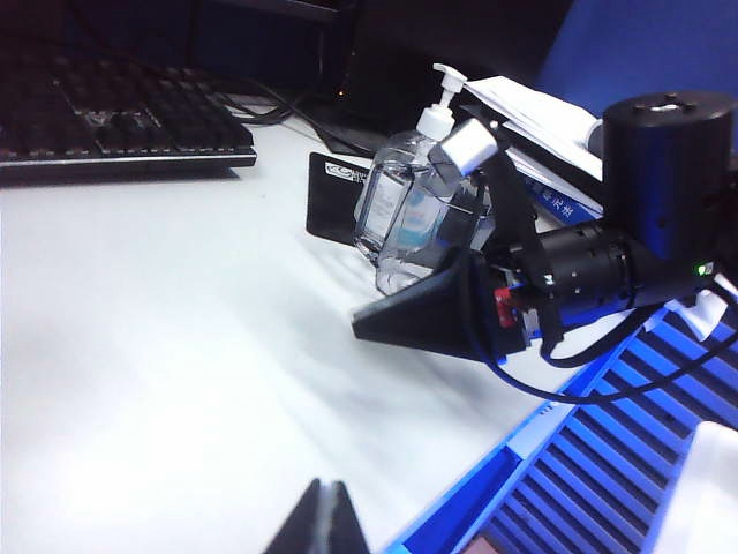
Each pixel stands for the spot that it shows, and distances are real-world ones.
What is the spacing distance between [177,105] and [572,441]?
2.815ft

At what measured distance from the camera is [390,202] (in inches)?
19.18

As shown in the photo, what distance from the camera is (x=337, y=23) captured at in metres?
0.673

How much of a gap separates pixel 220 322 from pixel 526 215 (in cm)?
20.3

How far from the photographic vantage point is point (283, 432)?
29.1 centimetres

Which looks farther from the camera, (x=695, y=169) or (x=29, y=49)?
(x=29, y=49)

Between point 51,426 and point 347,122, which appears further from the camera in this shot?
point 347,122

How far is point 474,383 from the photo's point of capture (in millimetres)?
388

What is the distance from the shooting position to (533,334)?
0.273 meters

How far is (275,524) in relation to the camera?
247mm

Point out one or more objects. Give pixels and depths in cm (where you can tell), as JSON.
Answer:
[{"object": "transparent plastic cup", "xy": [396, 236]}, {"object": "pump bottle", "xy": [435, 129], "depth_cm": 47.6}]

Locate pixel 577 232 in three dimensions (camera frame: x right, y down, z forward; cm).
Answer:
(11.4, -2.6, 30.1)

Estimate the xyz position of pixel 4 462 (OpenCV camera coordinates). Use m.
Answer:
(-0.162, 0.079, 0.225)

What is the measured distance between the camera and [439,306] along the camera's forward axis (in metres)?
0.294

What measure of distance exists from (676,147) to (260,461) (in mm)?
260

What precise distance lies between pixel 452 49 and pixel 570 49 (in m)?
0.217

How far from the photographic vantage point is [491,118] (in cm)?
66.0

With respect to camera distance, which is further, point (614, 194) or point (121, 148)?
point (121, 148)
